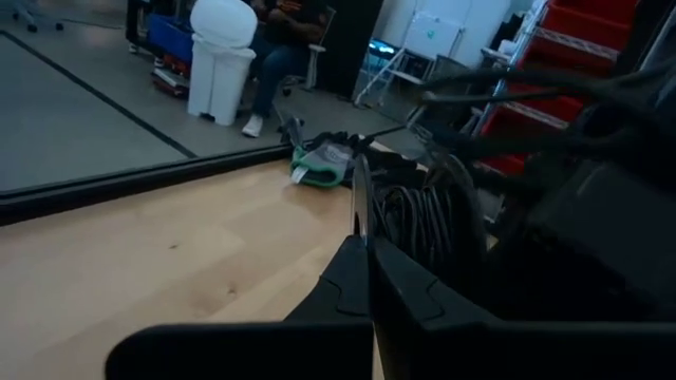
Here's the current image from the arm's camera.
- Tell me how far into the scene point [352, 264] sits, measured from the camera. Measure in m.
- I'd estimate 0.082m.
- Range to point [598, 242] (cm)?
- Estimated at 10.9cm.
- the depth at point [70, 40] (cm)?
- Approximately 336.9cm.
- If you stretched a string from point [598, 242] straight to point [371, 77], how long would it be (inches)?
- They're about 201.6in apart.
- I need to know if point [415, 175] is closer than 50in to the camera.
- yes
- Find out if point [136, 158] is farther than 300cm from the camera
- no
